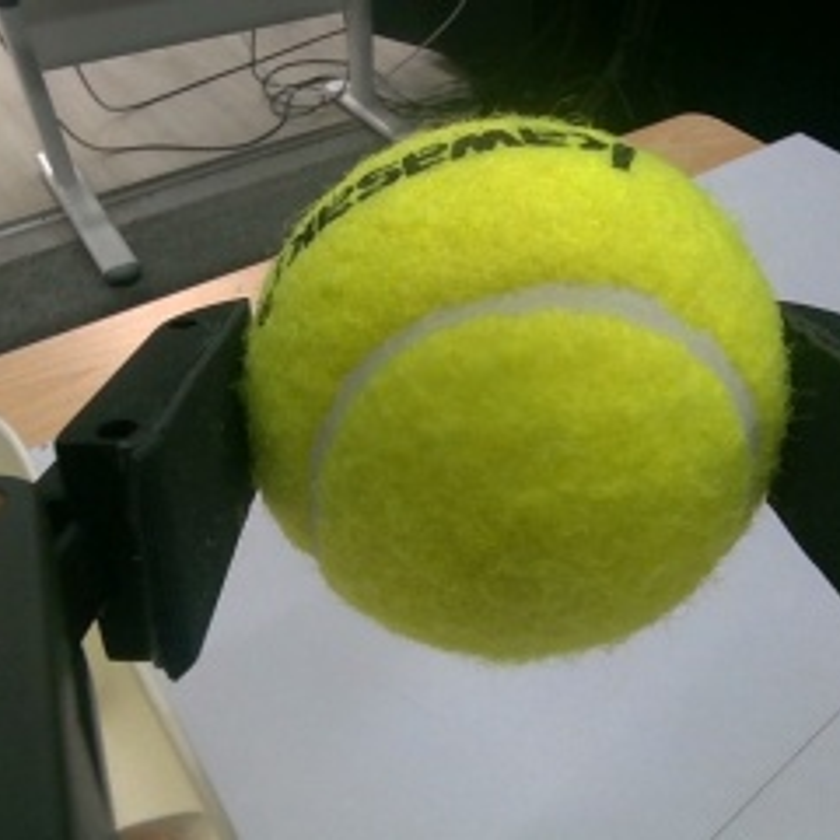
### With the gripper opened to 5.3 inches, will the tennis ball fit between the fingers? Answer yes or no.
yes

